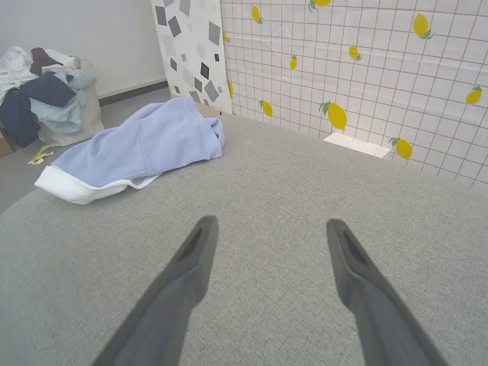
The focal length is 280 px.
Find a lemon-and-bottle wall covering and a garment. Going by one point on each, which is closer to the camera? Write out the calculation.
Lemon-and-bottle wall covering: at (470, 81), depth ≈ 70.1 cm
Garment: at (166, 137), depth ≈ 42.7 cm
Compare the depths: 42.7 < 70.1
Closer: garment
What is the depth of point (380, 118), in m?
0.905
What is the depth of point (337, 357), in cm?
21.0
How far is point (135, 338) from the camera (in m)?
0.060
